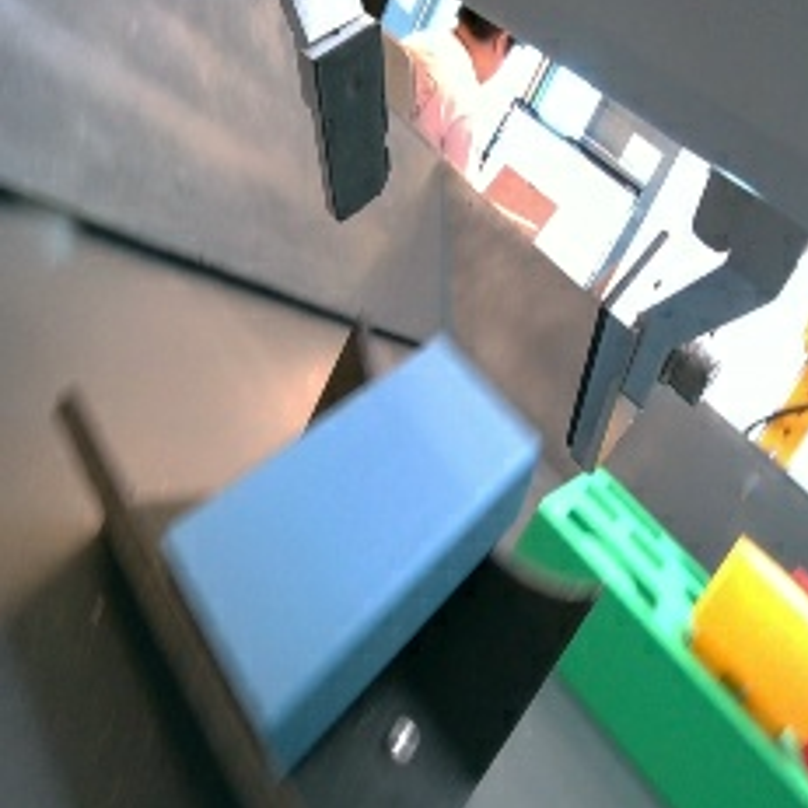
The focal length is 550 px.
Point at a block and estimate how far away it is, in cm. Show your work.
Pixel: (320, 564)
Edges: (217, 660), (489, 388)
Size in the image = √((489 - 217)² + (660 - 388)²) = 385 px
Actual size ≈ 10.1 cm
Depth = focal length × actual size / size in the image = 550 × 10.1 / 385 = 14.4 cm
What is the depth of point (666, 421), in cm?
57.6
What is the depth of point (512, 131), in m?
2.637
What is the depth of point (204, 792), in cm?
13.5
